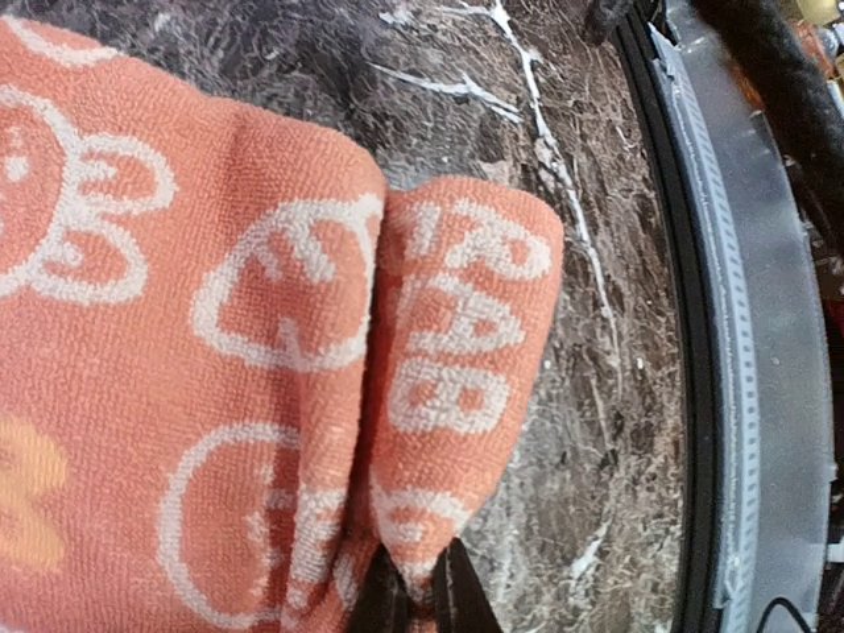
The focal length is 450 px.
Give the end-effector-frame move to the cloth near column 220, row 434, all three parts.
[a] left 4.1 cm; down 3.1 cm; forward 0.5 cm [b] right 4.1 cm; up 3.1 cm; forward 0.5 cm [c] right 4.1 cm; down 3.1 cm; forward 0.5 cm [d] left 4.1 cm; up 3.1 cm; forward 0.5 cm
[d] left 4.1 cm; up 3.1 cm; forward 0.5 cm
